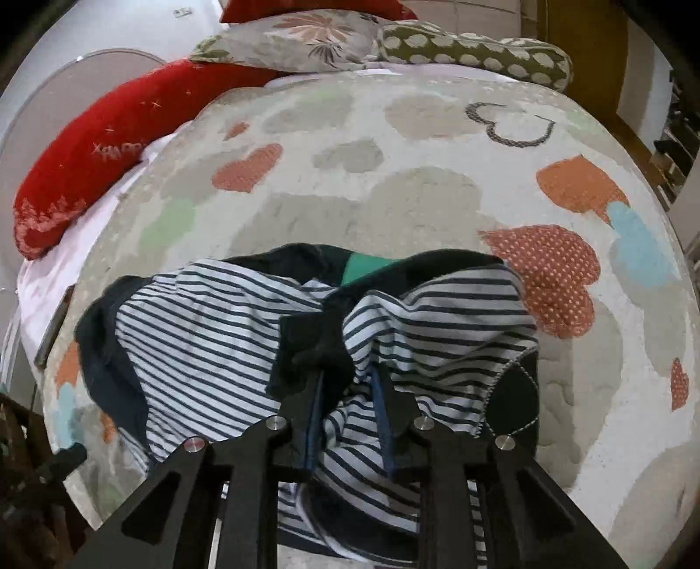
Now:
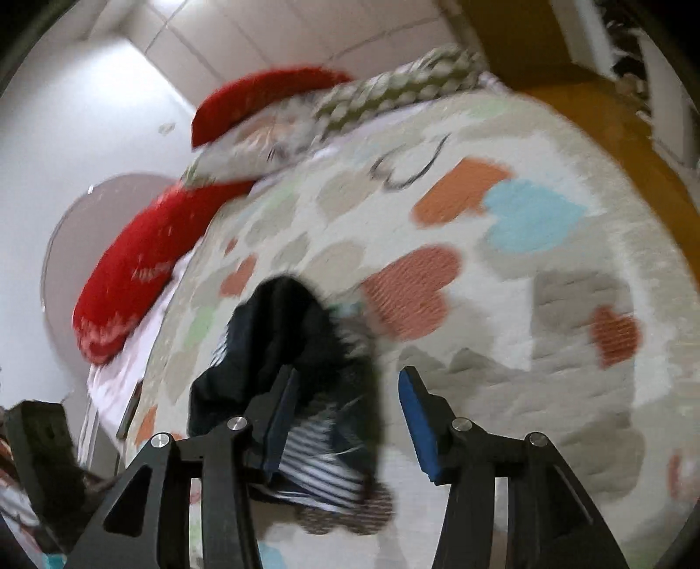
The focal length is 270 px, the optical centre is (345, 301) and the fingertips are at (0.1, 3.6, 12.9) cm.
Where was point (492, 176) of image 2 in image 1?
[610, 190]
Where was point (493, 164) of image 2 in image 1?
[608, 179]
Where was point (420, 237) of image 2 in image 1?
[552, 212]
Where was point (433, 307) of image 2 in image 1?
[582, 304]
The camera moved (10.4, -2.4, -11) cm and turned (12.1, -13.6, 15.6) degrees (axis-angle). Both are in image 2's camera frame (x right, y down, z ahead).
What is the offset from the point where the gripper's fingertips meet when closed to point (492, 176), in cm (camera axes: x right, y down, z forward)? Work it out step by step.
Match in image 1: (610, 190)
Lens distortion: too large to triangulate
Depth ≈ 22.2 cm
Right of the camera ≈ 15.0 cm
Down from the camera ≈ -12.7 cm
From the fingertips = (right, down, depth) − fingertips = (15.0, -12.7, 22.2) − (0.1, 3.6, 12.9) = (14.9, -16.3, 9.3) cm
If I closed now, would that point be between the fingertips? no
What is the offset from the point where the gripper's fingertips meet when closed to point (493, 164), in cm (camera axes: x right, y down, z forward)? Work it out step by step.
Match in image 1: (608, 179)
Lens distortion: too large to triangulate
Depth ≈ 22.9 cm
Right of the camera ≈ 15.9 cm
Down from the camera ≈ -14.8 cm
From the fingertips = (right, down, depth) − fingertips = (15.9, -14.8, 22.9) − (0.1, 3.6, 12.9) = (15.8, -18.4, 10.0) cm
If I closed now, would that point be between the fingertips? no
